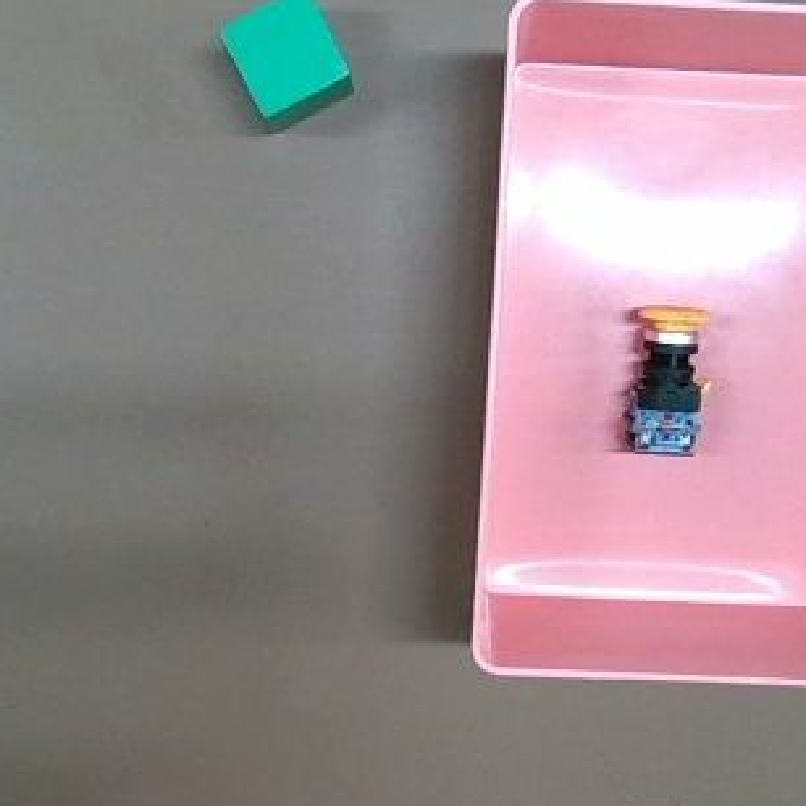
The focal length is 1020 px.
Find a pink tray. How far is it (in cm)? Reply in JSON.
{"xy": [788, 169], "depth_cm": 55.5}
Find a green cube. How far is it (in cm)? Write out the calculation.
Location: (284, 53)
Edge pixels: (243, 81), (332, 36)
Size in pixels = sqrt((332 - 243)**2 + (81 - 36)**2) = 100 px
True size ~ 4.9 cm
Distance from the camera = focal length * true size / size in pixels = 1020 * 4.9 / 100 = 50.0 cm
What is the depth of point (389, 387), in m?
0.58
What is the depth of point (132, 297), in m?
0.57
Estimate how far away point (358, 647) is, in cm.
60.9
